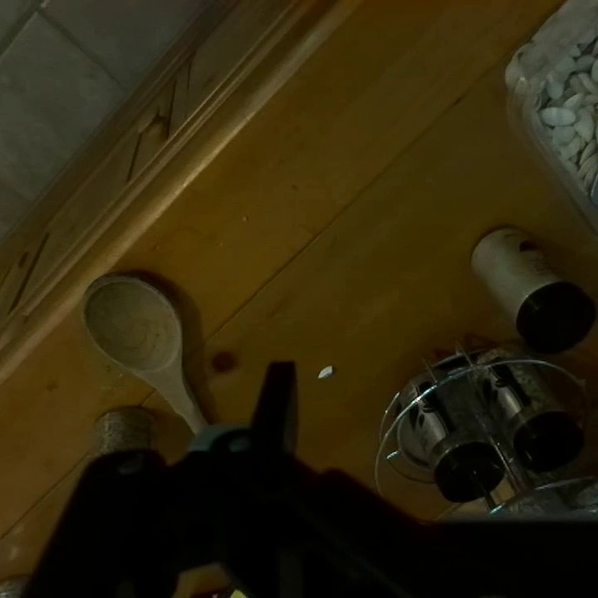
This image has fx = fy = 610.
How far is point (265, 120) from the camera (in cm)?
34.4
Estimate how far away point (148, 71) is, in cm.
112.8
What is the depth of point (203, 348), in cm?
42.3
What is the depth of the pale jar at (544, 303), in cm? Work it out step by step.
True size ~ 9.6 cm
Opposite edges: (487, 232), (576, 344)
Size in pixels = sqrt((576 - 487)**2 + (344 - 232)**2) = 143 px
Distance from the camera = focal length * true size / size in pixels = 610 * 9.6 / 143 = 41.0 cm
